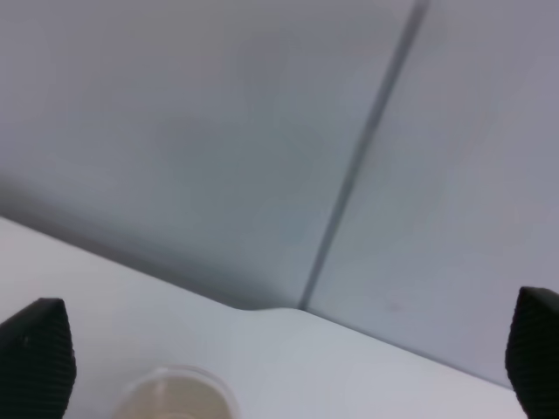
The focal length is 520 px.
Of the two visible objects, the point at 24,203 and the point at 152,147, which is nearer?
the point at 152,147

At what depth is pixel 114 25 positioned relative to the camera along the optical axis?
0.35m

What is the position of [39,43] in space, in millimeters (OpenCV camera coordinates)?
(-170, -121, 380)

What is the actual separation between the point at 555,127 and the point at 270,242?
0.729 ft

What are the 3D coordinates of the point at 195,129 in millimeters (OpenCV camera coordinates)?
(-60, -61, 384)

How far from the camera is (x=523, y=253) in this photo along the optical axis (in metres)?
0.36

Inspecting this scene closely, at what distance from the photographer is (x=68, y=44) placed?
0.37 metres

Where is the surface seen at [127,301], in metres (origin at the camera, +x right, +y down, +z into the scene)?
(-0.126, 0.075, 0.445)

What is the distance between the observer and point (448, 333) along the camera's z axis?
43.7cm

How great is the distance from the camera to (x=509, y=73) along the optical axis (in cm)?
28.5

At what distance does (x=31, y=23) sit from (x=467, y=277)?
36.2cm

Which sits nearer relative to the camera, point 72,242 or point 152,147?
point 152,147

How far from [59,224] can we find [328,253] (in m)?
0.27

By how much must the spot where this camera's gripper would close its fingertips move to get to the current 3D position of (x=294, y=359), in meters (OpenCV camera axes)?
(0.009, 0.089, 0.313)

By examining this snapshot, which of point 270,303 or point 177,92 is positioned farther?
point 270,303

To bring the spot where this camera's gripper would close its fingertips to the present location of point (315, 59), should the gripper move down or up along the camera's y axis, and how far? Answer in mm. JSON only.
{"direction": "up", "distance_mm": 122}

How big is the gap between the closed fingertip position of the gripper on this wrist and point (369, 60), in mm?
225

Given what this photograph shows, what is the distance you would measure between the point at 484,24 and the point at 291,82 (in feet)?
0.38

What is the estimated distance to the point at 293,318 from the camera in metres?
0.46

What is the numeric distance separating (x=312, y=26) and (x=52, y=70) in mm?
205

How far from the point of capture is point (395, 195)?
36.2 centimetres

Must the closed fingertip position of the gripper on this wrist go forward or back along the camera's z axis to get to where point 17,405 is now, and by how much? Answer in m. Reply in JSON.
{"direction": "back", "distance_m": 0.026}

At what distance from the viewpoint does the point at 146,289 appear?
45.6 centimetres

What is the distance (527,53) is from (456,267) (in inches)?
6.54

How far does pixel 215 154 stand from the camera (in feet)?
1.29
